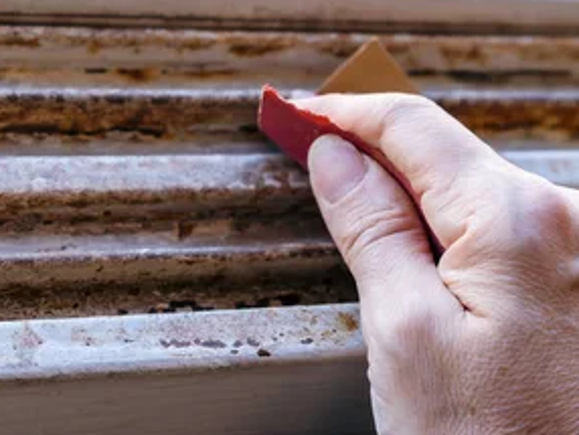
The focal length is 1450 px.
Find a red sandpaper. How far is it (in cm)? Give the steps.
Position in the image: (306, 134)
Edge pixels: (262, 102), (440, 243)
Size in pixels = √((440 − 262)² + (243 − 102)²) = 227 px
Actual size ≈ 6.3 cm
Distance = focal length × actual size / size in pixels = 1450 × 6.3 / 227 = 40.2 cm
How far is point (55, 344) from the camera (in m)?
0.368
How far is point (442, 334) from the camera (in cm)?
36.3
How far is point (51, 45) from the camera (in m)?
0.412
